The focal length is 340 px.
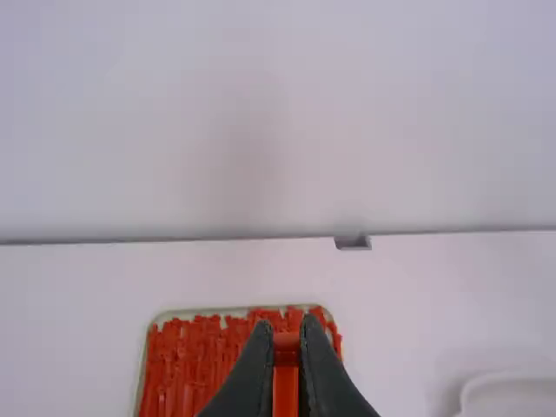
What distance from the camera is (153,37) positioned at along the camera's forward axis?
1.190 feet

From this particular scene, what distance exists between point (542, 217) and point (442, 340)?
1.295ft

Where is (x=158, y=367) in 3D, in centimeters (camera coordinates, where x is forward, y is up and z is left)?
(42.6, -19.7, 16.1)

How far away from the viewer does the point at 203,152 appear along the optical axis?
1.570 feet

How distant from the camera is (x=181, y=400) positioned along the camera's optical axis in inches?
15.78

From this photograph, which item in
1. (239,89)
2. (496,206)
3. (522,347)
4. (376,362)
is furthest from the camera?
(496,206)

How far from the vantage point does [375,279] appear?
1.852ft

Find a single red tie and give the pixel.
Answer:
(286, 387)

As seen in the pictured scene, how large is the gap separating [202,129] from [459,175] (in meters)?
0.425

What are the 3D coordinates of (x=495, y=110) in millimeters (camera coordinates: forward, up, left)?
(487, 147, -305)

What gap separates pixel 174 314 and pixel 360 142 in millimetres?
366

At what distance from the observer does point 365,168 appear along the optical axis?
53.6 cm

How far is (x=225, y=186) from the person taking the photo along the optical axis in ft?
1.734

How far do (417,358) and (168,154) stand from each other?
45.5cm

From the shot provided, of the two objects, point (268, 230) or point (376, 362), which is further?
point (268, 230)

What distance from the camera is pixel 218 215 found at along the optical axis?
0.572m

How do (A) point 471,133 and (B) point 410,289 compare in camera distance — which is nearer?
(A) point 471,133

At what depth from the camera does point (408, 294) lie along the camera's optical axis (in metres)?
0.549
